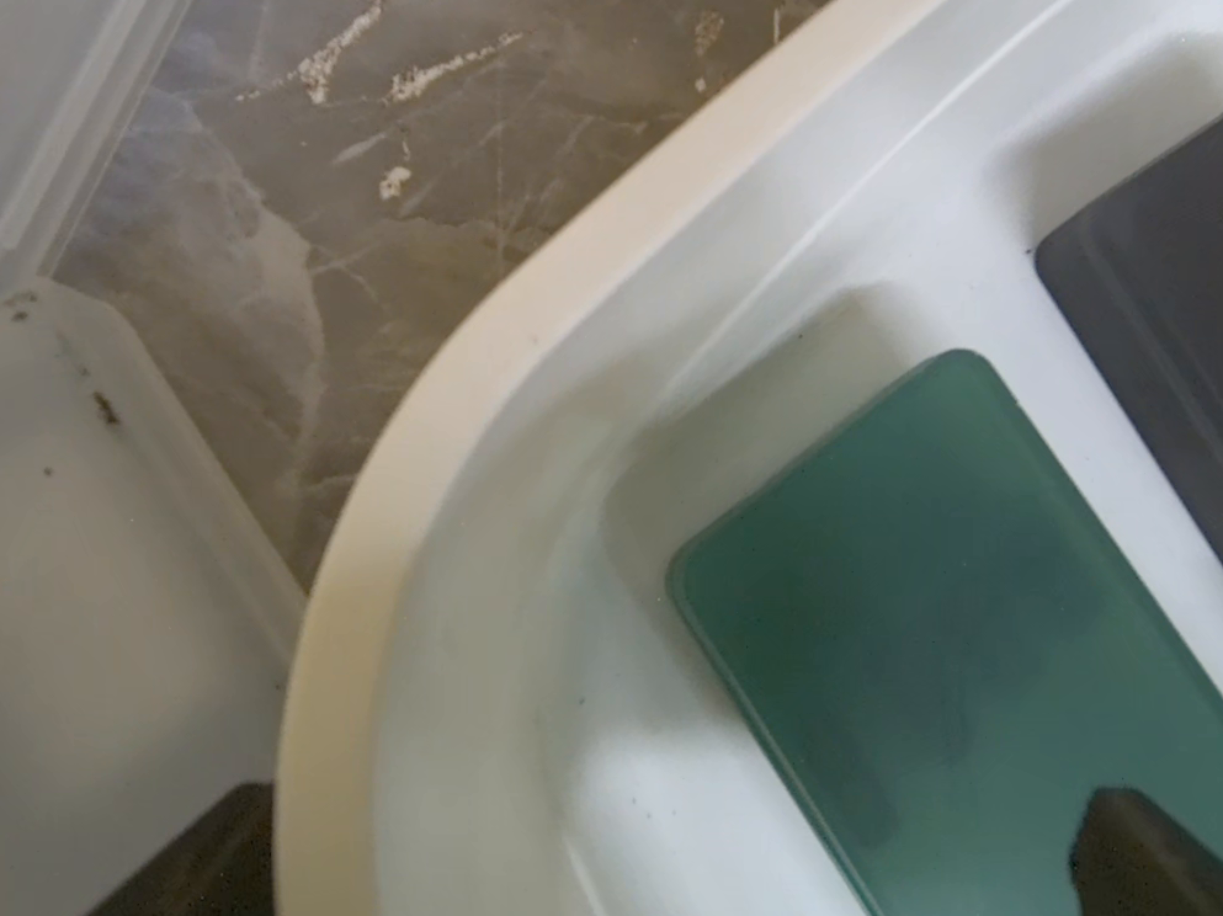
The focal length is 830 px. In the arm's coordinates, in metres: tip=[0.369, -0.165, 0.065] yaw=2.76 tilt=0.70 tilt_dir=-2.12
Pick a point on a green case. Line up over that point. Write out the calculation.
Green case: pixel (953, 623)
Going straight down, the gripper lands at: (628, 732)
Offset right in the image ≈ 0.055 m
Offset up in the image ≈ 0.019 m
Image right, in the arm's axes = (cos(yaw), sin(yaw)) = (cos(2.76), sin(2.76)) = (-0.928, 0.372)
Image up, in the arm's axes = (-sin(yaw), cos(yaw)) = (-0.372, -0.928)
Move = offset right * image right + offset up * image up = 0.055 * (-0.928, 0.372) + 0.019 * (-0.372, -0.928) = (-0.058, 0.003) m
New position = tip + move = (0.369, -0.165) + (-0.058, 0.003) = (0.311, -0.162) m
Length of the move = sqrt((-0.058)^2 + 0.003^2) = 0.058 m
Lined up to begin with (within 0.02 m)? 0.058 >= 0.02, so no
